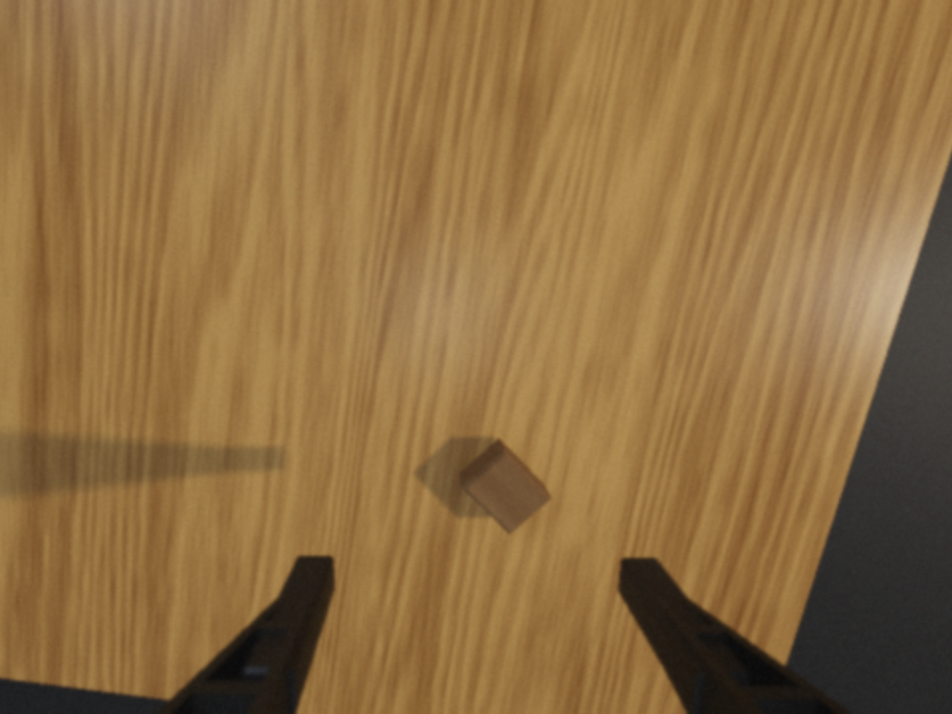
Input: How far should the end effector advance along its axis to be level with the block?
Output: Approx. 5.6 centimetres
Input: How big is the gap between the gripper tips and point 276,536?
Output: Approx. 10.3 centimetres
Input: Along the gripper's forward direction, how far do the fingertips have left to point 945,453?
Output: Approx. 7.2 centimetres
Input: What left-right shift would put the TCP in line with the block?
Output: Right: 1.5 centimetres
Input: Is point 945,453 found on the right side of the jaws from the camera's view? Reply YES or NO.
Output: YES
